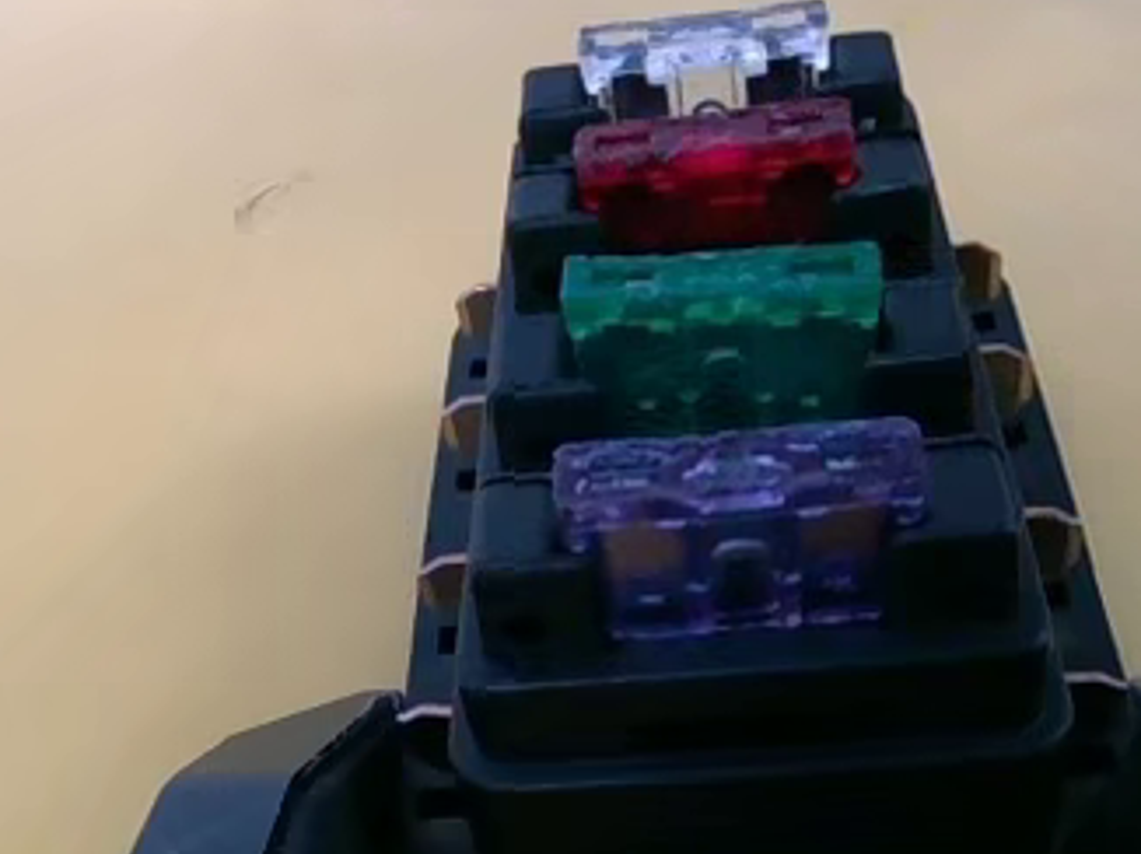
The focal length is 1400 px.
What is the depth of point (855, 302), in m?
0.101
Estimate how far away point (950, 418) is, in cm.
10.2
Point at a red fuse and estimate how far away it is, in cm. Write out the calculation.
Location: (708, 180)
Edges: (577, 195), (856, 164)
Apparent span = sqrt((856 - 577)^2 + (195 - 164)^2) = 281 px
True span: about 2.4 cm
Depth = focal length * true span / apparent span = 1400 * 2.4 / 281 = 12.0 cm
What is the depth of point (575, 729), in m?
0.085
